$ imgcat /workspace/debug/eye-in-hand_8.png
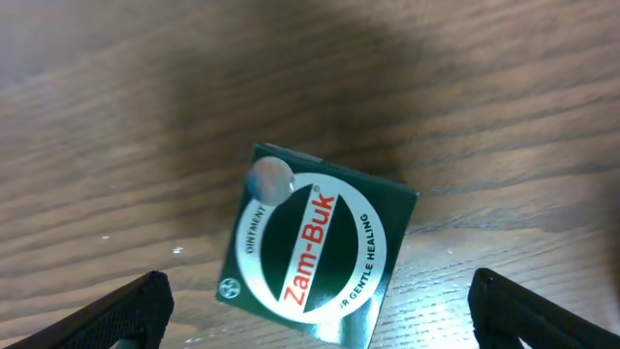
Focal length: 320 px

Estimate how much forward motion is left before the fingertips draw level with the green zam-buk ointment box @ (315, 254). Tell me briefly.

The green zam-buk ointment box @ (315, 254): 2.0 centimetres.

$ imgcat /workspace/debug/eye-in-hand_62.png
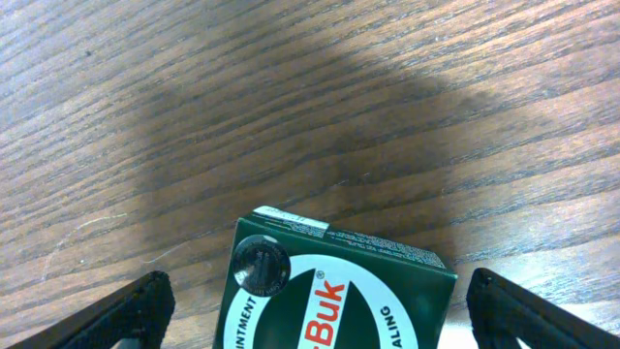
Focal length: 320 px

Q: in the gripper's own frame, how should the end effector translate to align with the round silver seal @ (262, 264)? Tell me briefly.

I'd say 1.3 centimetres to the left and 1.1 centimetres up.

